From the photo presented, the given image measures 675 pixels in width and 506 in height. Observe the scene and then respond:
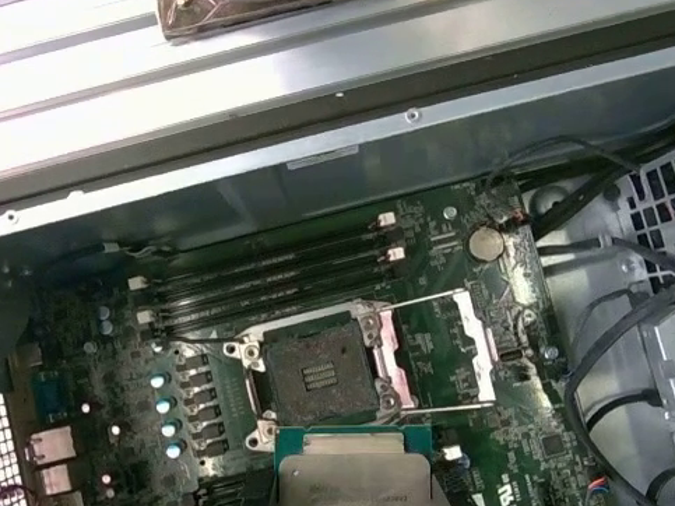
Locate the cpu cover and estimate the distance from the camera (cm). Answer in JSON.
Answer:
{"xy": [450, 351], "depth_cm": 32.4}

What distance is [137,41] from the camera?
37.3 cm

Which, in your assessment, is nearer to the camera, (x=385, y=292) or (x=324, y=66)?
(x=385, y=292)

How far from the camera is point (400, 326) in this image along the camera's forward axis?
32.6 centimetres

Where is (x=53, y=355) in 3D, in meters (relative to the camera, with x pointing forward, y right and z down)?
(0.317, -0.167, 0.060)

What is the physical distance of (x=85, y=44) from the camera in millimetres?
371

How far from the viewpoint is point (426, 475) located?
0.153 metres

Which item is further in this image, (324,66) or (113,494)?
(324,66)

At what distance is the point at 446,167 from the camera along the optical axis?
0.981 feet

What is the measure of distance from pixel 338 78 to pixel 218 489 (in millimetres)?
264

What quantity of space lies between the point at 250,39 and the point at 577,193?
231 mm

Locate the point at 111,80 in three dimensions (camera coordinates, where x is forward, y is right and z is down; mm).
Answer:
(368, -151, -115)

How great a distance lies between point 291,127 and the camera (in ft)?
0.610

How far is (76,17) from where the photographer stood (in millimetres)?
373

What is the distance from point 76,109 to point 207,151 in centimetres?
22.9

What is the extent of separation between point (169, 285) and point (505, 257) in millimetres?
199

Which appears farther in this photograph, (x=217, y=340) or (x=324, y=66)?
(x=324, y=66)

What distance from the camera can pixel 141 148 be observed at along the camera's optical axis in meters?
0.184
